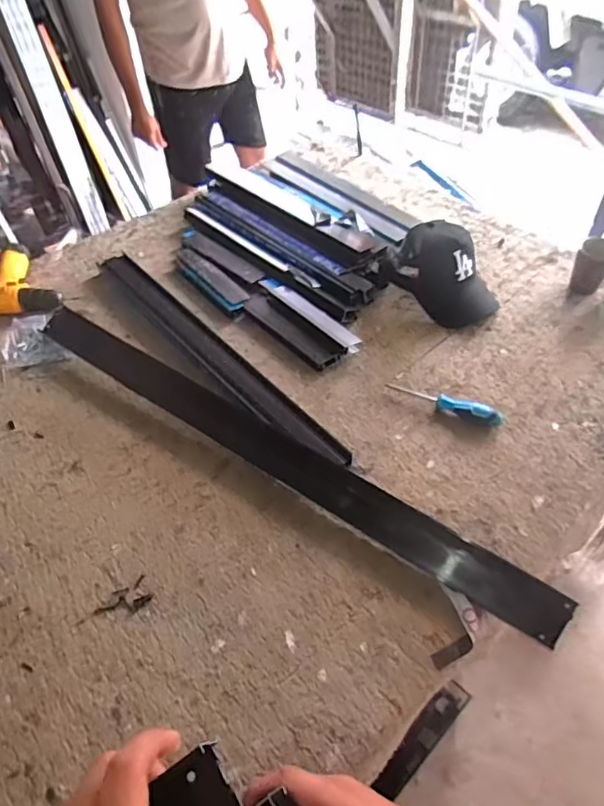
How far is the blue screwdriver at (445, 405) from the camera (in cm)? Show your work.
Edges: (386, 387), (503, 421)
Actual size parallel to the image plane ≈ 21.0 cm
Size in pixels = √((503 − 386)² + (421 − 387)²) = 122 px
Focal length ≈ 530 px
Distance = focal length × actual size / size in pixels = 530 × 21.0 / 122 = 91.2 cm
